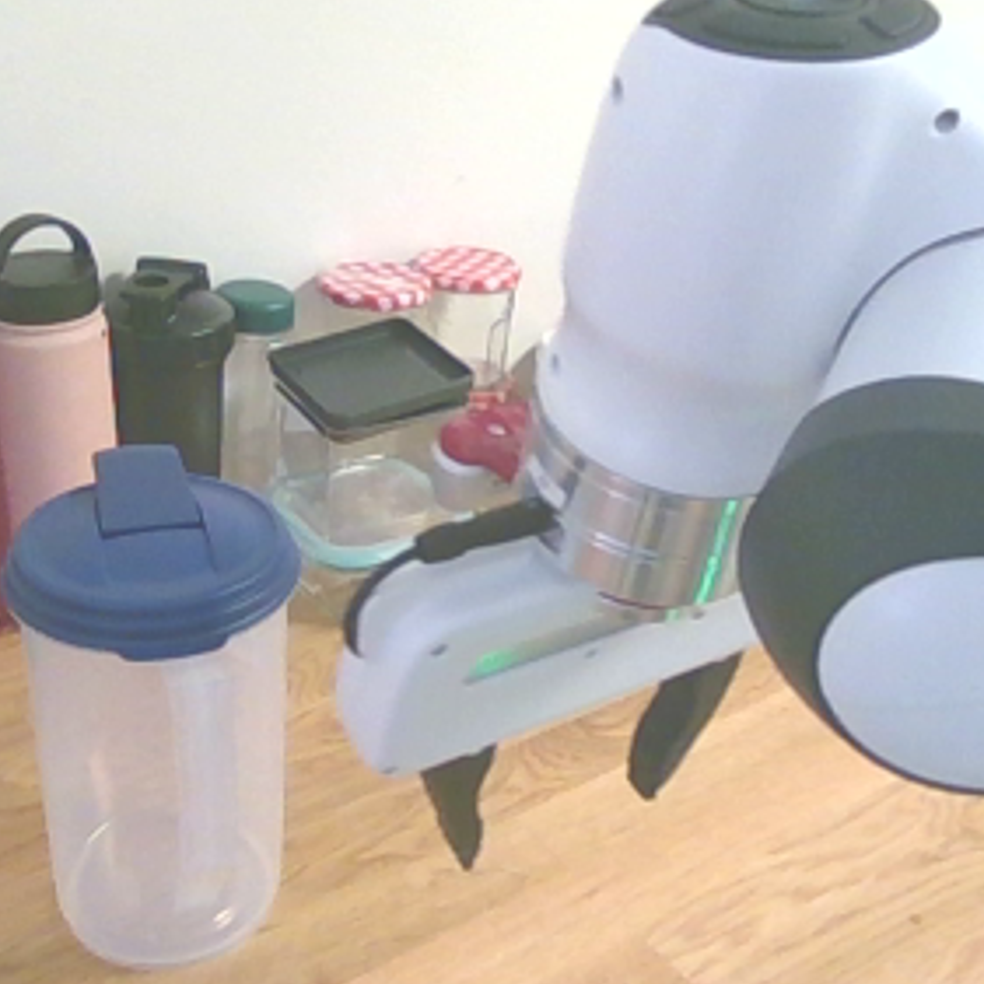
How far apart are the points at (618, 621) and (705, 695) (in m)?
0.09
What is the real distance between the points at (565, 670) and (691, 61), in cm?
21.4
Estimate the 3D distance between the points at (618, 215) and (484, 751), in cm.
21.6
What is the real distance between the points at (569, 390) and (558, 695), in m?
0.12
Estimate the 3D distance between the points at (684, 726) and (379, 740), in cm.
15.7
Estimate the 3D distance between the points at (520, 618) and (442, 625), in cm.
2.8
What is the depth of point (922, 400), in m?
0.29
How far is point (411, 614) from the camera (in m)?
0.42
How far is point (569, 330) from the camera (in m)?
0.40
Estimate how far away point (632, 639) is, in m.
0.47
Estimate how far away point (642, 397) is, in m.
0.38
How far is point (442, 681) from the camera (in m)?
0.43
